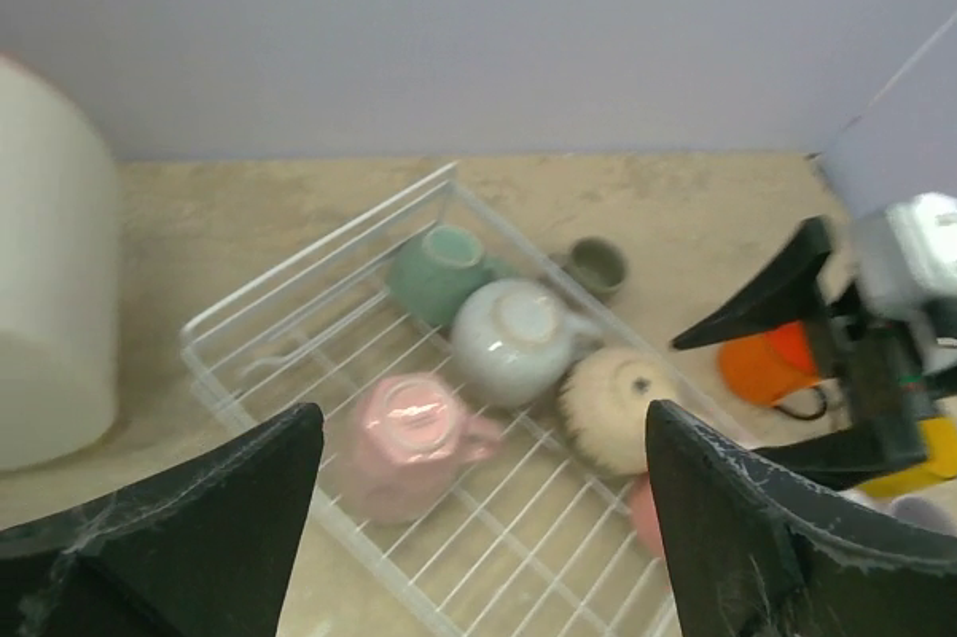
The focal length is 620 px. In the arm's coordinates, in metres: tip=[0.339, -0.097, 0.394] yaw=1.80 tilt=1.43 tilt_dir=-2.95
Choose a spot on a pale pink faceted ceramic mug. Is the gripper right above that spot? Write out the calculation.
Pale pink faceted ceramic mug: pixel (411, 433)
Where the gripper would land: (359, 626)
Offset right in the picture: about 0.007 m
Offset up in the picture: about 0.086 m
Picture right, in the arm's axes = (cos(yaw), sin(yaw)) = (cos(1.80), sin(1.80)) = (-0.227, 0.974)
Picture up, in the arm's axes = (-sin(yaw), cos(yaw)) = (-0.974, -0.227)
Move = offset right * picture right + offset up * picture up = 0.007 * (-0.227, 0.974) + 0.086 * (-0.974, -0.227) = (-0.085, -0.013) m
Goal = tip + move = (0.339, -0.097) + (-0.085, -0.013) = (0.254, -0.110) m
Length of the move = sqrt((-0.085)^2 + (-0.013)^2) = 0.086 m
Lined up (within 0.02 m)? 0.086 >= 0.02, so no
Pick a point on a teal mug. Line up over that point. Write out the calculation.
Teal mug: pixel (440, 265)
Where the gripper would land: (359, 626)
Offset right in the picture: about 0.022 m
Offset up in the picture: about 0.253 m
Picture right, in the arm's axes = (cos(yaw), sin(yaw)) = (cos(1.80), sin(1.80)) = (-0.227, 0.974)
Picture up, in the arm's axes = (-sin(yaw), cos(yaw)) = (-0.974, -0.227)
Move = offset right * picture right + offset up * picture up = 0.022 * (-0.227, 0.974) + 0.253 * (-0.974, -0.227) = (-0.251, -0.036) m
Goal = tip + move = (0.339, -0.097) + (-0.251, -0.036) = (0.088, -0.133) m
Length of the move = sqrt((-0.251)^2 + (-0.036)^2) = 0.254 m
Already lined up (within 0.02 m)? 0.254 >= 0.02, so no
